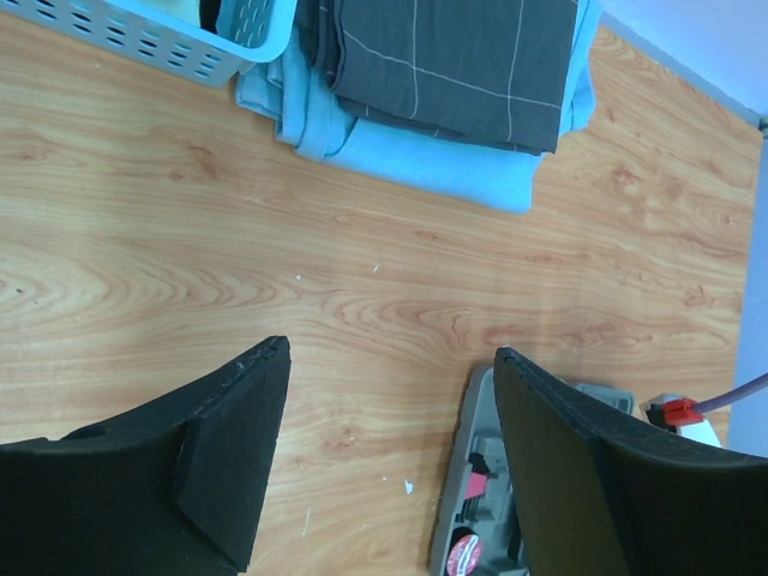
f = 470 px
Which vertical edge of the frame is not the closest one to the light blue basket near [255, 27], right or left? Right
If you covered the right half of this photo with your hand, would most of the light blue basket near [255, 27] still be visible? Yes
